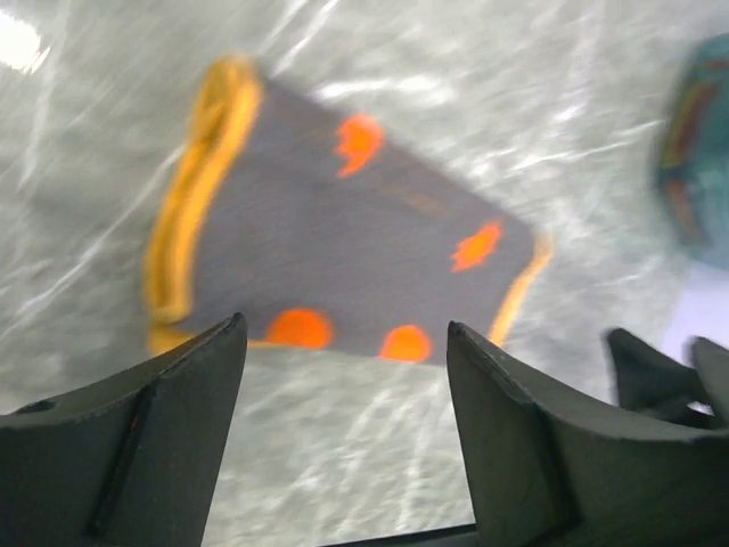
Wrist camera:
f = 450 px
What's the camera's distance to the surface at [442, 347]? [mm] 309
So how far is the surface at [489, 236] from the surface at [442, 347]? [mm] 82
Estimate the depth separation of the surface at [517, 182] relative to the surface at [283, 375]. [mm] 97
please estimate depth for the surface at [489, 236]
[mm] 295
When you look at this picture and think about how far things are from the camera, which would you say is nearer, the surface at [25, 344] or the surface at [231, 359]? surface at [231, 359]
